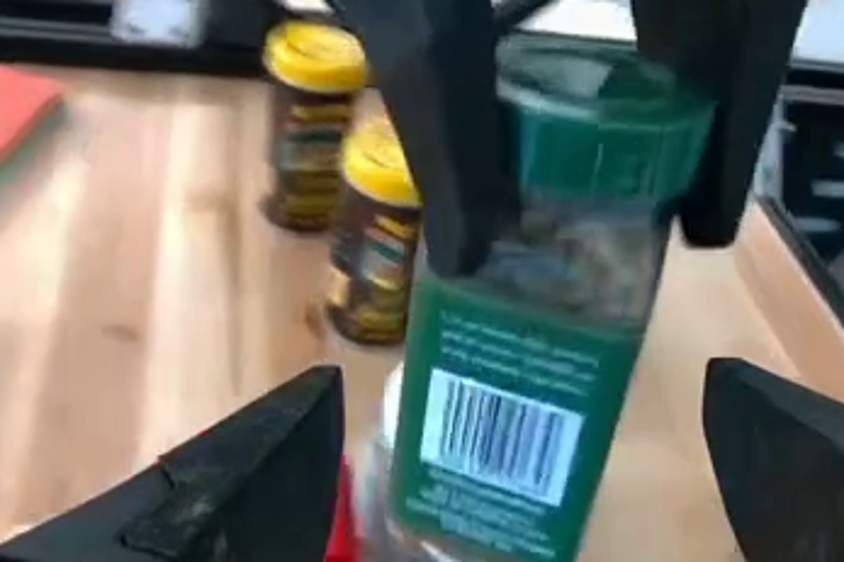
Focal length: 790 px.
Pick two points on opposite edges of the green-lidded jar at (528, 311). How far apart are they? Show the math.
Physical size ≈ 10.4 cm
Edge pixels: (453, 554), (612, 45)
Size in pixels = √((612 − 453)² + (554 − 45)²) = 533 px
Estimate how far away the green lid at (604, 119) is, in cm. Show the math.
Physical size ≈ 3.0 cm
Edge pixels: (519, 113), (706, 128)
Size in pixels = √((706 − 519)² + (128 − 113)²) = 188 px
Distance from the camera = focal length × physical size ÷ size in pixels = 790 × 3.0 ÷ 188 = 12.6 cm
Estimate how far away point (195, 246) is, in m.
0.428
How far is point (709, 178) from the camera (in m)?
0.139
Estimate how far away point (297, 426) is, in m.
0.081
